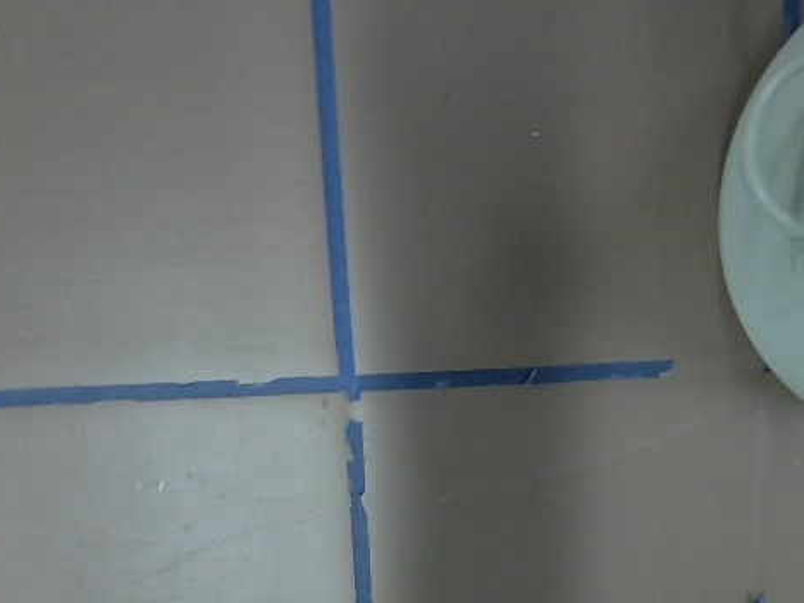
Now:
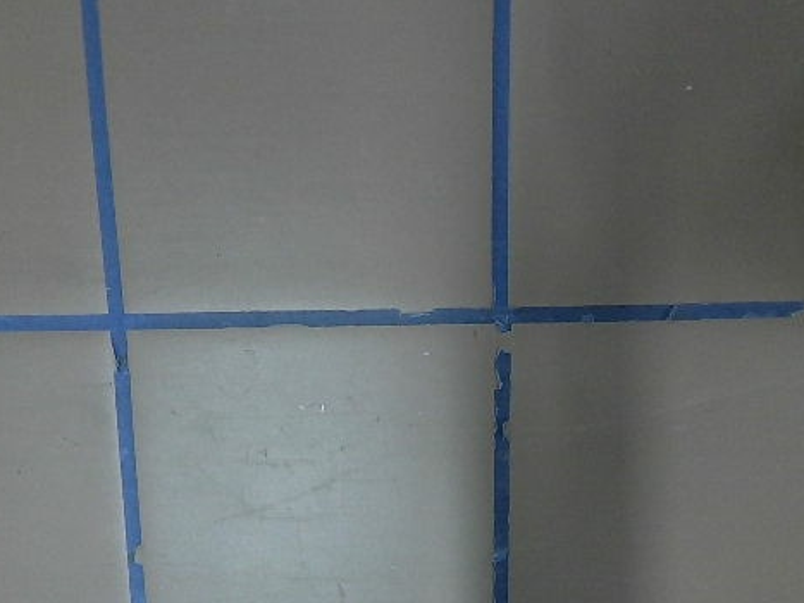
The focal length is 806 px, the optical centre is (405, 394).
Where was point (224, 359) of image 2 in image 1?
[49, 438]
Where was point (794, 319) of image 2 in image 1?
[663, 379]
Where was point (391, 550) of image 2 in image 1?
out of view
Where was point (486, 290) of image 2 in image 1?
[330, 357]
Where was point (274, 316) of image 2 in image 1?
[100, 391]
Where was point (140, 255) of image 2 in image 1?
out of view
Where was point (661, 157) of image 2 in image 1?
[513, 209]
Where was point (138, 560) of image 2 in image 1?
out of view
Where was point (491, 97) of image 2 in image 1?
[322, 147]
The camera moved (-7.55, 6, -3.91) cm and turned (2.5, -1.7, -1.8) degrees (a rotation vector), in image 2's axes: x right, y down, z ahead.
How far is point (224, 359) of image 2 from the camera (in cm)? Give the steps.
Match in image 1: (49, 438)
Lens distortion: small
Without the rotation = (49, 438) rotated by (-2.5, 1.7, 1.8) degrees = (74, 462)
Disparity in x = 74 - 224 = -150 px
Pixels from centre = 74 - 405 = -331 px
Depth = (focal length * move right - pixels from centre * move ahead) / disparity = (806 * (-7.55) - (-331) * (-3.91)) / (-150) = (-6085.3 - 1294.21) / (-150) = -7379.51 / (-150) = 49.2 cm
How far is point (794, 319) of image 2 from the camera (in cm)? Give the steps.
Match in image 1: (663, 379)
Lens distortion: small
Without the rotation = (663, 379) rotated by (-2.5, 1.7, 1.8) degrees = (690, 423)
Disparity in x = 690 - 794 = -104 px
Pixels from centre = 690 - 405 = 285 px
Depth = (focal length * move right - pixels from centre * move ahead) / disparity = (806 * (-7.55) - 285 * (-3.91)) / (-104) = (-6085.3 - (-1114.35)) / (-104) = -4970.95 / (-104) = 47.8 cm
